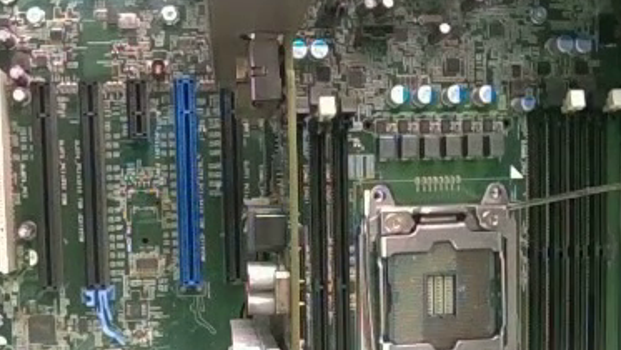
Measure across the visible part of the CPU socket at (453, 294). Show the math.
Physical size ≈ 7.8 cm
Opposite edges: (358, 297), (518, 292)
Apparent size = √((518 - 358)² + (297 - 292)²) = 160 px
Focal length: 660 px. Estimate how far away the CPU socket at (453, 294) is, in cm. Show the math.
Depth = focal length · physical size / apparent size = 660 · 7.8 / 160 = 32.2 cm
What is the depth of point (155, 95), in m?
0.290
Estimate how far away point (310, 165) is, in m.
0.296
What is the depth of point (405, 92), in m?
0.292
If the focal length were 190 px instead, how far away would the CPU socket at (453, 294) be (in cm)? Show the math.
Depth = focal length · physical size / apparent size = 190 · 7.8 / 160 = 9.3 cm
